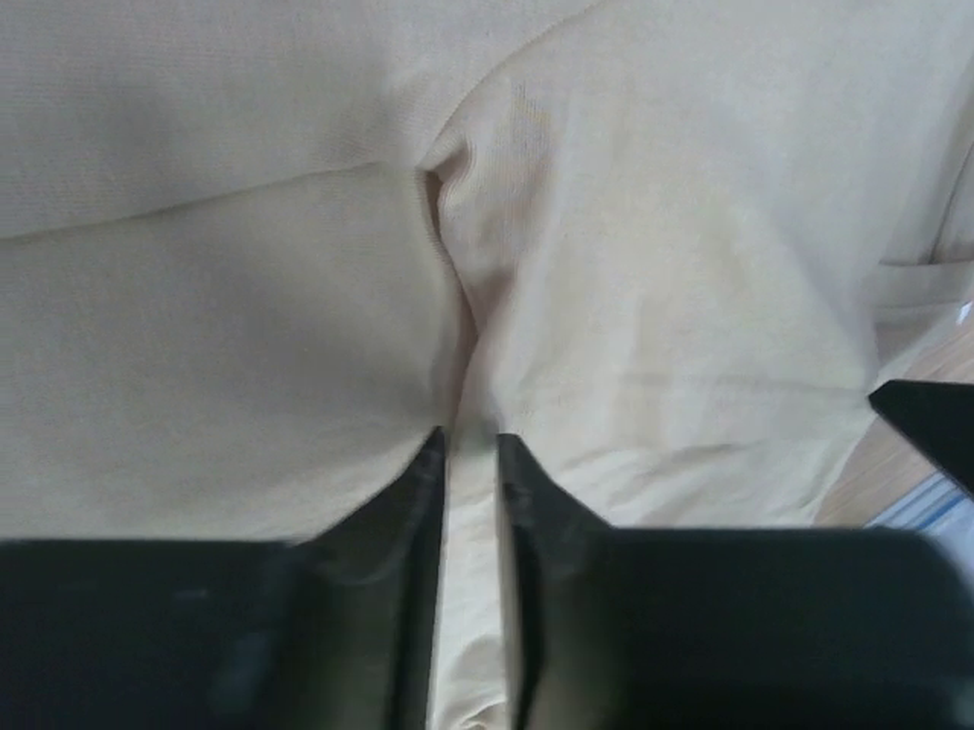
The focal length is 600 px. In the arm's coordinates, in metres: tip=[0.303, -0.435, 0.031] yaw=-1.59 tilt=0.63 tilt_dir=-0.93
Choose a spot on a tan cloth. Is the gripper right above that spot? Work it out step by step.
Tan cloth: at (641, 236)
Spot straight below the gripper: (456, 422)
Error right in the image ~ 0.056 m
Error up in the image ~ 0.042 m
Image right, in the arm's axes = (cos(yaw), sin(yaw)) = (cos(-1.59), sin(-1.59)) = (-0.019, -1.000)
Image up, in the arm's axes = (-sin(yaw), cos(yaw)) = (1.000, -0.019)
Move = error right * image right + error up * image up = 0.056 * (-0.019, -1.000) + 0.042 * (1.000, -0.019) = (0.041, -0.057) m
New position = tip + move = (0.303, -0.435) + (0.041, -0.057) = (0.344, -0.492) m
Distance to move = sqrt(0.041**2 + (-0.057)**2) = 0.070 m
Lined up (within 0.02 m)? 0.070 >= 0.02, so no
